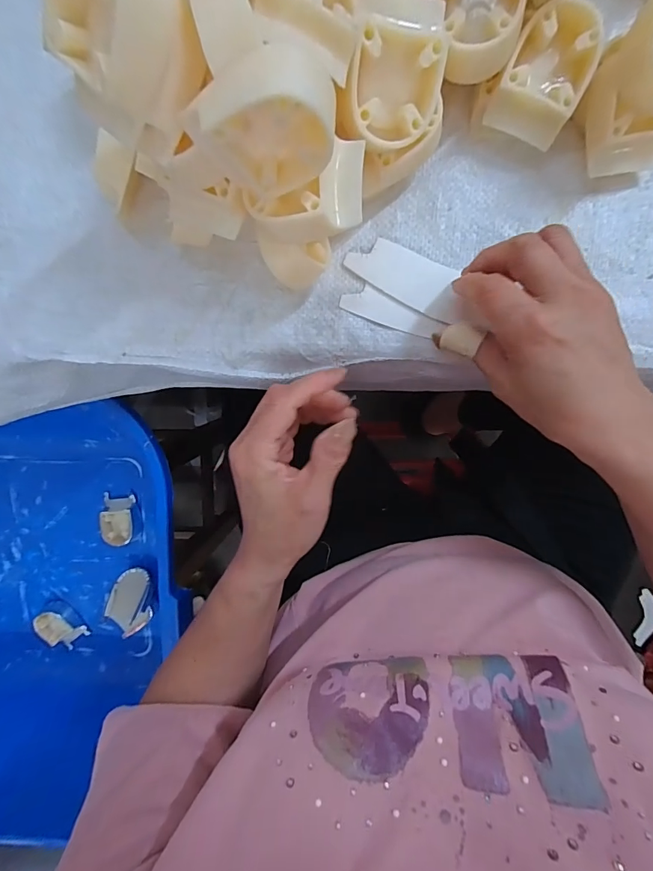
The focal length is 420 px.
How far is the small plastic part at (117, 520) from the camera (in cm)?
57.0
